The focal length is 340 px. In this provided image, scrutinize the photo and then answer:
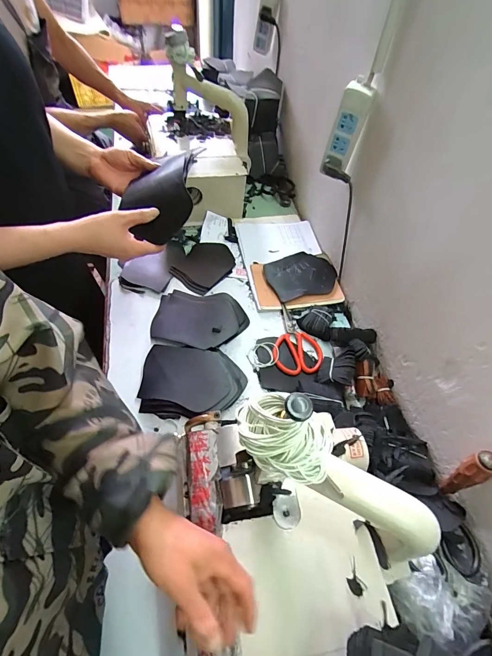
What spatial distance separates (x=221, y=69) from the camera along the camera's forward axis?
117.8 centimetres

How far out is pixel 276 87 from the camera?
939 millimetres

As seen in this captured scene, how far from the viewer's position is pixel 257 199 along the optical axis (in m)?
1.00

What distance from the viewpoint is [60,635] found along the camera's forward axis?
1.151 ft

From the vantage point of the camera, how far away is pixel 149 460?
327 mm

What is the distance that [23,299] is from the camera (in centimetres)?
30.5

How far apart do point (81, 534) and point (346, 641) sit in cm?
30.9

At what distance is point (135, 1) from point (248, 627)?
9.763ft

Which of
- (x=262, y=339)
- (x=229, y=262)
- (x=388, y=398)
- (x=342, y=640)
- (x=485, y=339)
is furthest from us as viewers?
(x=229, y=262)

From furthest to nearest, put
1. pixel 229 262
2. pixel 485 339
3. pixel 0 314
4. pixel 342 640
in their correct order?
1. pixel 229 262
2. pixel 485 339
3. pixel 342 640
4. pixel 0 314

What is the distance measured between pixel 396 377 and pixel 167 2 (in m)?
2.46

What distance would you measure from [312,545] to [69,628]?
10.88 inches

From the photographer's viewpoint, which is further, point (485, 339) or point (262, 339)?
point (262, 339)

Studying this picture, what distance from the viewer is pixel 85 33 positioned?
2059mm

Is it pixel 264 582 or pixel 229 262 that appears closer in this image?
pixel 264 582

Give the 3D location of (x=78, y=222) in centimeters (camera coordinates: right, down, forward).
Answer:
(-23.2, -14.7, 47.7)

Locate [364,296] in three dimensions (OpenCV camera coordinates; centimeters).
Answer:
(25.9, -6.8, 74.7)

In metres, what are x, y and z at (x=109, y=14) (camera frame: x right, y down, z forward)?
(-0.845, -1.938, 2.114)

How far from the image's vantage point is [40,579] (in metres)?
0.31

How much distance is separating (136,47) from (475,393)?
8.629 feet

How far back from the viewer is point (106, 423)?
1.187 feet

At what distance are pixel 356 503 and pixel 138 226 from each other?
473 mm

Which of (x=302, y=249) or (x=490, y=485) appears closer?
(x=490, y=485)
